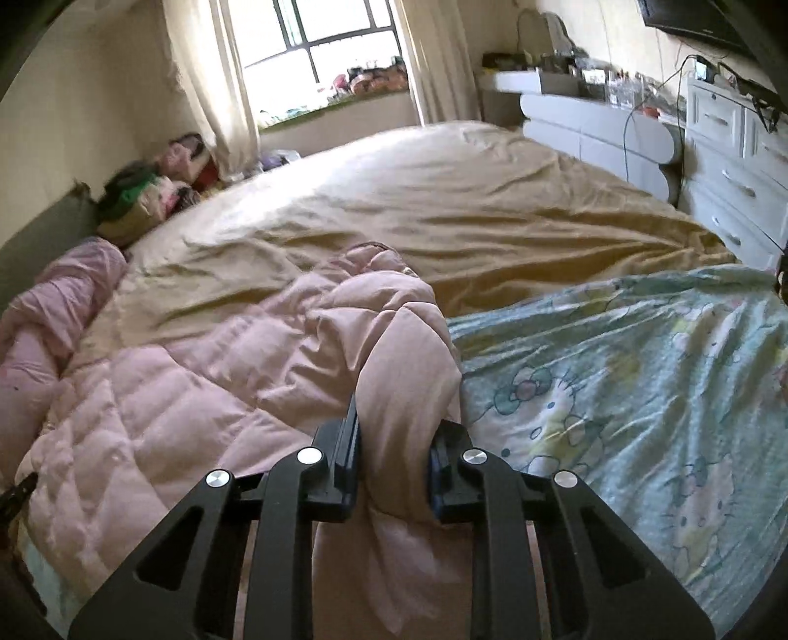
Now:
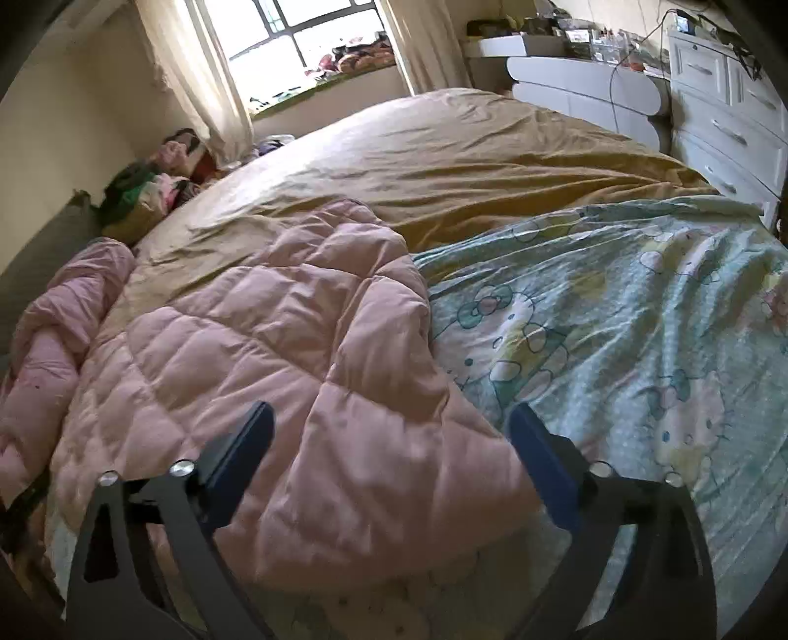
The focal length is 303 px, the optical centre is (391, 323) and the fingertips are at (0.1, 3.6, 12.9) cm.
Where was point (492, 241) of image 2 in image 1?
[532, 315]
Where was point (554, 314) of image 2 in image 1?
[593, 405]
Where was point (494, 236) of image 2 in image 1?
[532, 308]
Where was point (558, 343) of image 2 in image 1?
[595, 435]
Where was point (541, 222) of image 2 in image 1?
[579, 295]
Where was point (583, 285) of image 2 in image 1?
[620, 370]
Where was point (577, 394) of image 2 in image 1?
[611, 488]
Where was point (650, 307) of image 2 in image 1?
[680, 395]
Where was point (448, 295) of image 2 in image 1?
[484, 375]
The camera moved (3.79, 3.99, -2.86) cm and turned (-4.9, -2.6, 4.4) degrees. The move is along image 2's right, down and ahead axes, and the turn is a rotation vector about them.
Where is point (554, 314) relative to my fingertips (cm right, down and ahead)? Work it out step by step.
In image 1: (593, 405)
Lens distortion: too large to triangulate
Depth ≈ 21.1 cm
Right of the camera ≈ 12.6 cm
Down from the camera ≈ -0.7 cm
Offset = (right, down, depth) - fingertips = (12.6, -0.7, 21.1) - (0.1, 3.6, 12.9) = (12.5, -4.3, 8.2) cm
Between the fingers? no
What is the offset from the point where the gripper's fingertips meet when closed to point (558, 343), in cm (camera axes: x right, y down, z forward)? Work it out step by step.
In image 1: (595, 435)
Lens distortion: too large to triangulate
Depth ≈ 19.7 cm
Right of the camera ≈ 12.2 cm
Down from the camera ≈ 1.5 cm
Offset = (right, down, depth) - fingertips = (12.2, 1.5, 19.7) - (0.1, 3.6, 12.9) = (12.1, -2.1, 6.8) cm
Between the fingers? no
